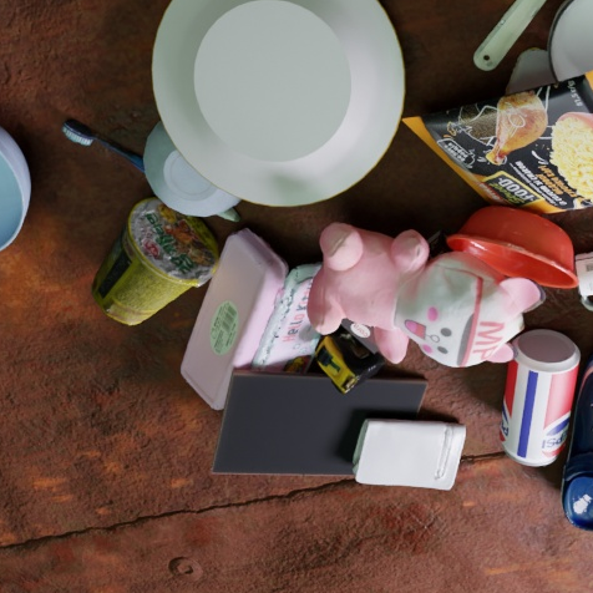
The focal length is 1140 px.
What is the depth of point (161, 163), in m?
1.100
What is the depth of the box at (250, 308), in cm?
117.9
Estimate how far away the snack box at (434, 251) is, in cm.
114.5
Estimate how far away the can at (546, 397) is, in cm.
117.8
